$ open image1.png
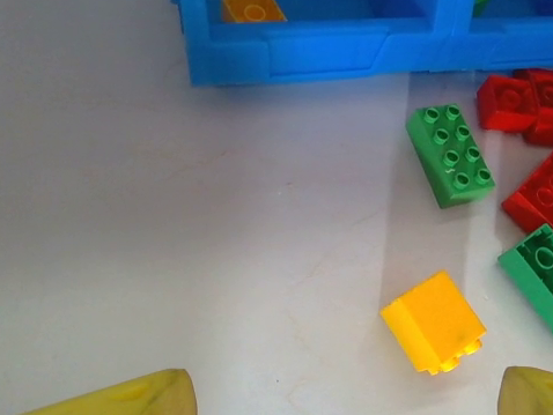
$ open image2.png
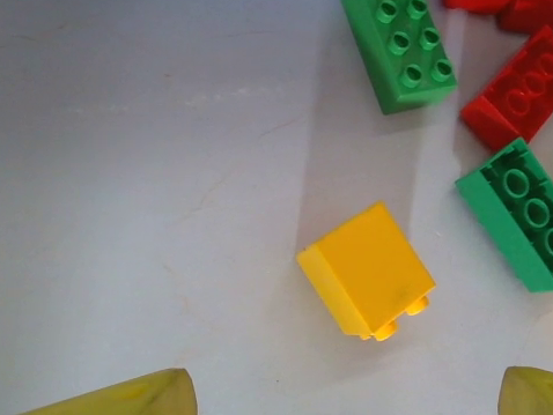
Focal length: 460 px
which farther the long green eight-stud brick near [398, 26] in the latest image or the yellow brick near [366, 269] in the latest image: The long green eight-stud brick.
